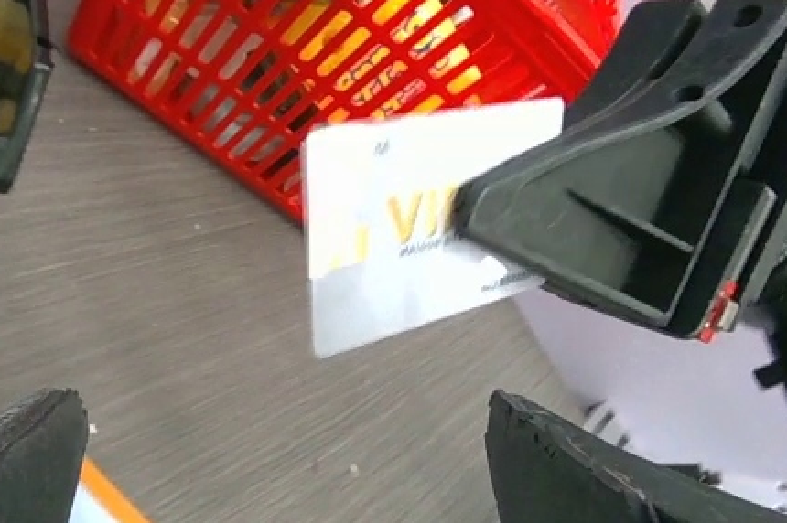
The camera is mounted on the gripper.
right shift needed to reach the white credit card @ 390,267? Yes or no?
Yes.

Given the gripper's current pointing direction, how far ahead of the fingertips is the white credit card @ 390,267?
4.0 centimeters.

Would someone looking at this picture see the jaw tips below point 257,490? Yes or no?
No.

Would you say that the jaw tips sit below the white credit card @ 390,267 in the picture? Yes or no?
Yes.

